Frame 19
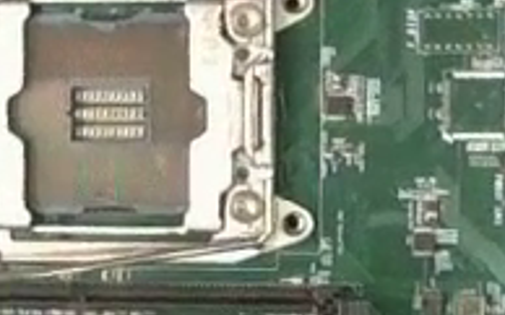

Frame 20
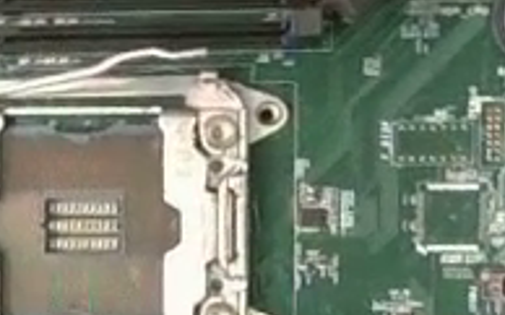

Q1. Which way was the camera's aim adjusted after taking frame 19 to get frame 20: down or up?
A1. Up.

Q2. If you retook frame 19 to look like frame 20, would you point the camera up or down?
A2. Up.

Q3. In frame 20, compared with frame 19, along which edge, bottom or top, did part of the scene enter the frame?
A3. Top.

